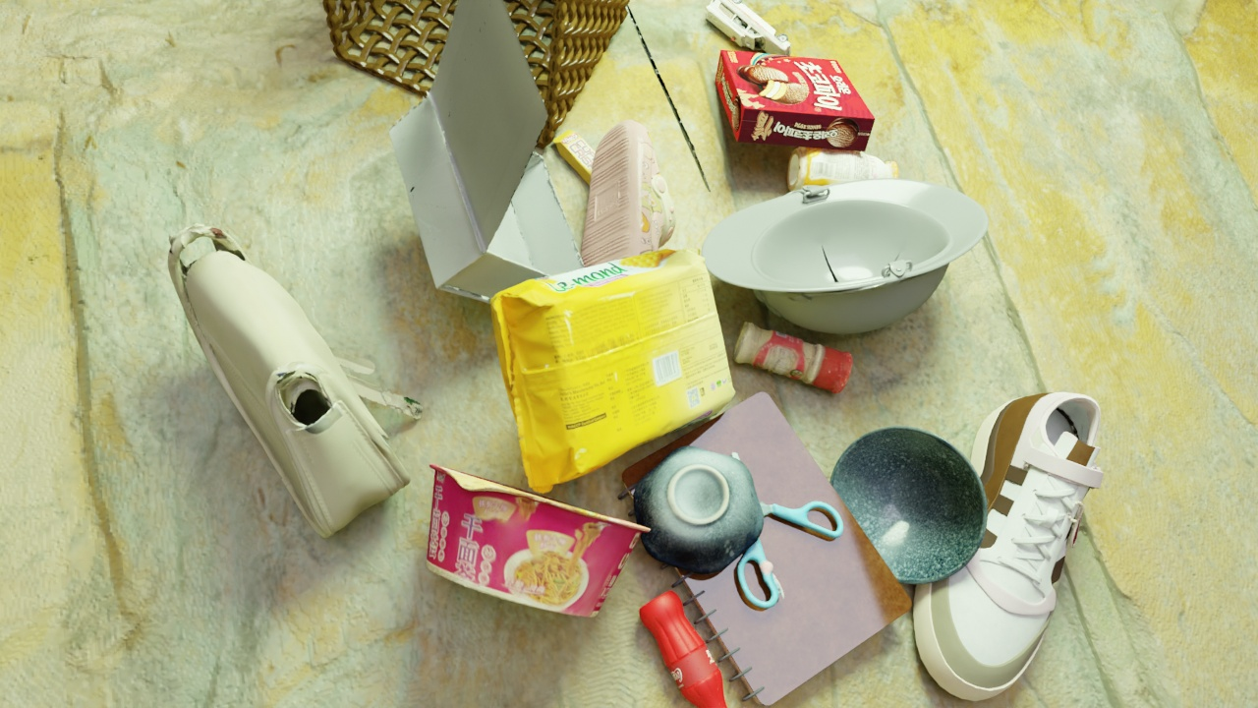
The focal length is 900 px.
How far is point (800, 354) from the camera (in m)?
0.83
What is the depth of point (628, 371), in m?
0.70
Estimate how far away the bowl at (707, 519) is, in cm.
74.4
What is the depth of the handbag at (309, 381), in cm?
72.6
